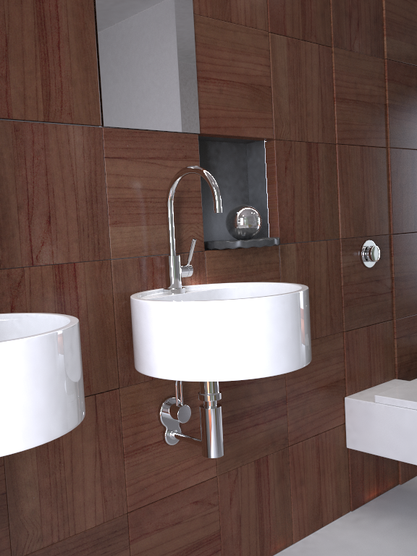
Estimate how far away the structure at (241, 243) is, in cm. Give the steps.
Edges: (205, 246), (279, 241)
True size ≈ 21.7 cm
Size in pixels = √((279 − 205)² + (246 − 241)²) = 74 px
Focal length ≈ 640 px
Distance = focal length × true size ÷ size in pixels = 640 × 21.7 ÷ 74 = 187.7 cm
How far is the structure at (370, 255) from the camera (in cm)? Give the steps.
Edges: (370, 239), (370, 268)
True size ≈ 10.0 cm
Size in pixels = 268 − 239 = 29 px
Distance = focal length × true size ÷ size in pixels = 640 × 10.0 ÷ 29 = 220.7 cm
